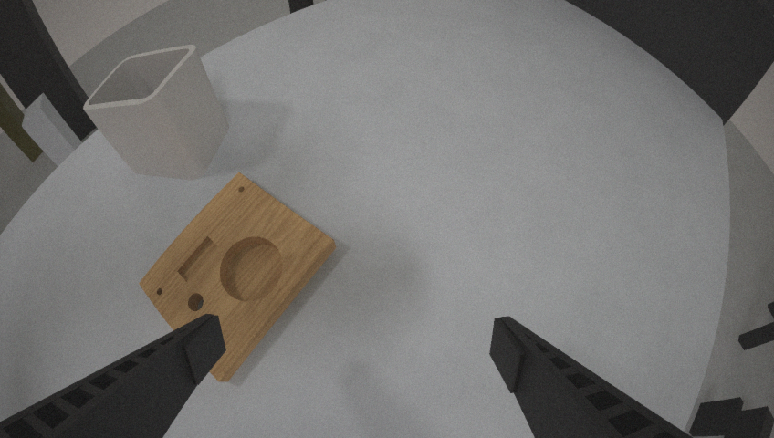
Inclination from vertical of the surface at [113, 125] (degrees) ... 0°
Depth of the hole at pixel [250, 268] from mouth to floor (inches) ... 0.4 inches
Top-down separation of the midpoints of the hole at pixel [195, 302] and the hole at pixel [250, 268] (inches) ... 1.6 inches
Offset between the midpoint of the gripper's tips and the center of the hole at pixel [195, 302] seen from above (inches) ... 4.0 inches
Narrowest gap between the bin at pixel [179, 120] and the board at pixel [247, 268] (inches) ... 1.5 inches
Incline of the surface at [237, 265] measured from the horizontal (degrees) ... 0°
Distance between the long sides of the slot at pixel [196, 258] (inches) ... 0.4 inches
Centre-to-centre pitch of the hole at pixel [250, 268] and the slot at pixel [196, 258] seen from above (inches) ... 1.6 inches
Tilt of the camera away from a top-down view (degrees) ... 29°
